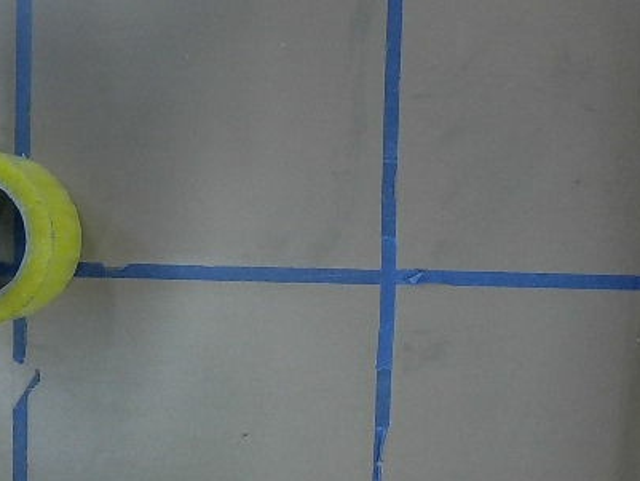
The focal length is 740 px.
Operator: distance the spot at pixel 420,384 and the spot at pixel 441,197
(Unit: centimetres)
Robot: 12.5
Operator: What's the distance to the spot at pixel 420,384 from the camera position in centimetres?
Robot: 49.1
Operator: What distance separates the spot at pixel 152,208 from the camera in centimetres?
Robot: 49.2
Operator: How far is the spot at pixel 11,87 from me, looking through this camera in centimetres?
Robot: 49.1
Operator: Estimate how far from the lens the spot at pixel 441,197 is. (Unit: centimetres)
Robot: 48.8
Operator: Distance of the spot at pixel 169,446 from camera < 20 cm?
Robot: no
